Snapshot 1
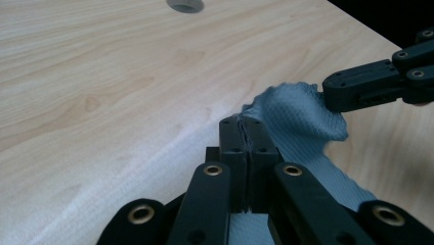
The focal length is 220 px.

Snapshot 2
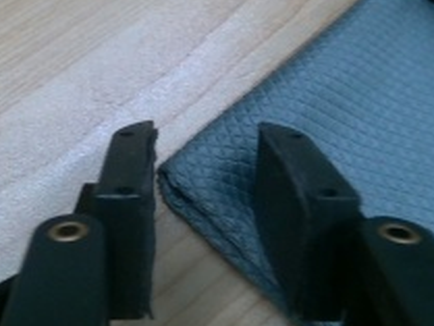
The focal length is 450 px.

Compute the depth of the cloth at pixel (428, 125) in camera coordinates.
4.6 in
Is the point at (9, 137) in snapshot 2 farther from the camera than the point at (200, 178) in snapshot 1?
yes
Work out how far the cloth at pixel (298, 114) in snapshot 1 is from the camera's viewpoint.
4.6 in
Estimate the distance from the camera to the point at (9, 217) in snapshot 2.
4.1 in
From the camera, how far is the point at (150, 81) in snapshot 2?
4.8 in
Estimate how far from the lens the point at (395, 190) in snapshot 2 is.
4.2 in
